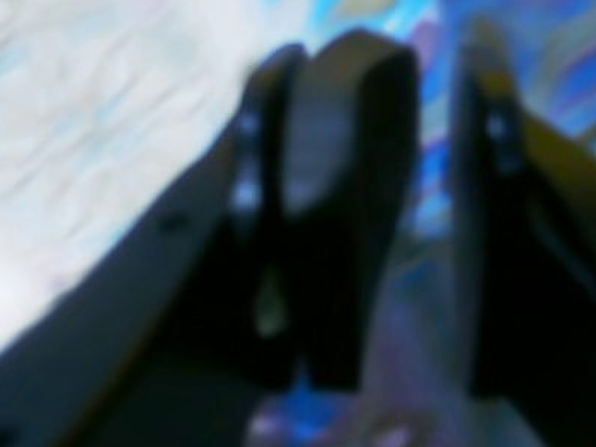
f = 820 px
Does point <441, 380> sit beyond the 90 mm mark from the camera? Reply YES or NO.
YES
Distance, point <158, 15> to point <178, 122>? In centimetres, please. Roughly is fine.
2
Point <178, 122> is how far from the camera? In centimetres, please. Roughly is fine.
18
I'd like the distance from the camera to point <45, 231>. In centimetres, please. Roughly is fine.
18
